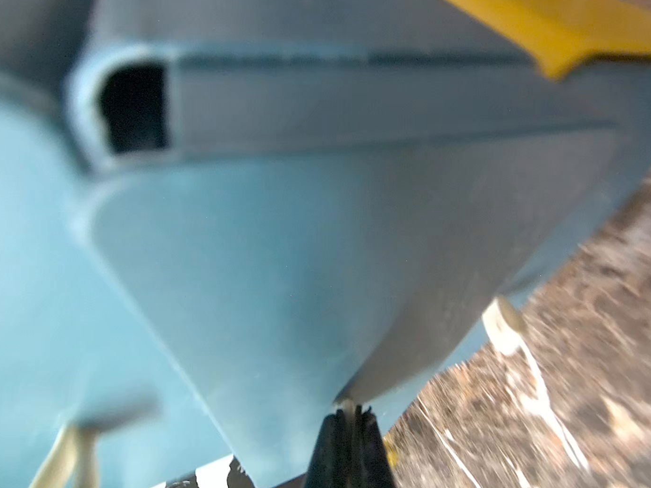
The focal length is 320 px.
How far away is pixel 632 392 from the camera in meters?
0.120

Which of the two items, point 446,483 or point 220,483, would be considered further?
point 220,483

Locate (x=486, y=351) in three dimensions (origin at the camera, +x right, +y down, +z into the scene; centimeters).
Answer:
(10.5, 6.5, 20.1)

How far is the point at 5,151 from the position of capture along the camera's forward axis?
41mm

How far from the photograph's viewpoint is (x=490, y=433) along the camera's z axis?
21.2 centimetres

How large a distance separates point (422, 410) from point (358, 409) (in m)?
0.255

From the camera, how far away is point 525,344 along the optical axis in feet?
0.552

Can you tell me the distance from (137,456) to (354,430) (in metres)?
0.089

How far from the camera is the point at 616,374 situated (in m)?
0.125

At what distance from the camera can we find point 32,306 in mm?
55

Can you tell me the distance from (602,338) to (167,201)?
169mm

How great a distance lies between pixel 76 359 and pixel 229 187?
0.053m

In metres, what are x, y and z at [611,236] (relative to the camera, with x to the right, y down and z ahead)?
(0.114, -0.003, 0.118)

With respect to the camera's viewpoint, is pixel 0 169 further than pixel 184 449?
No

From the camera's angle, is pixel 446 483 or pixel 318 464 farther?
pixel 446 483

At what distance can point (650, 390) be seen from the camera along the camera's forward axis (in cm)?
11.4

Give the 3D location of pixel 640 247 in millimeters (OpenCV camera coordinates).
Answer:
(117, 1, 109)

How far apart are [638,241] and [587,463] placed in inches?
4.15

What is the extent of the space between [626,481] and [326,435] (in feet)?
0.482

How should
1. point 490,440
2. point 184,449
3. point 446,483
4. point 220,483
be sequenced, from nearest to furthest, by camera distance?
point 184,449 → point 490,440 → point 446,483 → point 220,483

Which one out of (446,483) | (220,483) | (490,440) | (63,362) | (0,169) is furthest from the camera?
(220,483)

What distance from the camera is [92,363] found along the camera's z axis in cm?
6.9

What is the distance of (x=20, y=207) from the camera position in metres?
0.044
